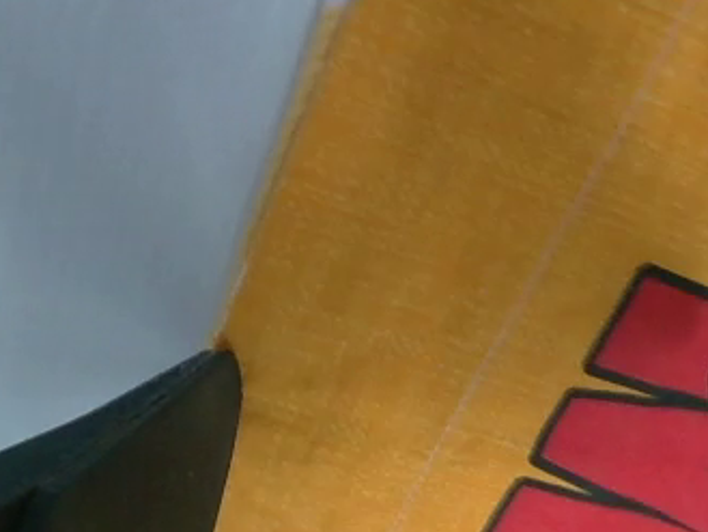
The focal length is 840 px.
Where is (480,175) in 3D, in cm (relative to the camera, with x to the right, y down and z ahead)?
(2.1, -1.5, 13.7)

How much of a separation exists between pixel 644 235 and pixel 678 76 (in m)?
0.028

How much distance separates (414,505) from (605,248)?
6.4cm

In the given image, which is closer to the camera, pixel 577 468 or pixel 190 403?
pixel 190 403

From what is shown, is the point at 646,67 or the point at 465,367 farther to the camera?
the point at 465,367

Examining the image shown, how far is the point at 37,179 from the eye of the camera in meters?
0.138

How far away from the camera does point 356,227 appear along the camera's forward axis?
141mm

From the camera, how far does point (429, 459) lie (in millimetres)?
162

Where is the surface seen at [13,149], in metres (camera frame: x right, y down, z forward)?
(-0.051, -0.018, 0.136)

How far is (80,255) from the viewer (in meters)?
0.143

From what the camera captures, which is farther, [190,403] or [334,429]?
[334,429]

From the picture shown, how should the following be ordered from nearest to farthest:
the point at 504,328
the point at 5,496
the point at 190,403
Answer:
the point at 5,496 → the point at 190,403 → the point at 504,328

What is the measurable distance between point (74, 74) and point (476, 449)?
9.6 centimetres

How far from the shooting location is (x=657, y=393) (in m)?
0.157

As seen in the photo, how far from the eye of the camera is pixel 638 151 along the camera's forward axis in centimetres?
13.6

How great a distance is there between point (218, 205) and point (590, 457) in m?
0.087

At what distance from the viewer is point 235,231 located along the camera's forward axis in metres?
0.142

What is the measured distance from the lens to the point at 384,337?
0.150 meters

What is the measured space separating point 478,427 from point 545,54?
0.071 meters

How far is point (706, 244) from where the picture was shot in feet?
0.471

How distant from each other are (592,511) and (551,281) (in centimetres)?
5.5

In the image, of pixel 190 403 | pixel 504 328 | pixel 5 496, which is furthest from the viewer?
pixel 504 328

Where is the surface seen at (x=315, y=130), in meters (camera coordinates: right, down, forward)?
(-0.006, -0.021, 0.134)
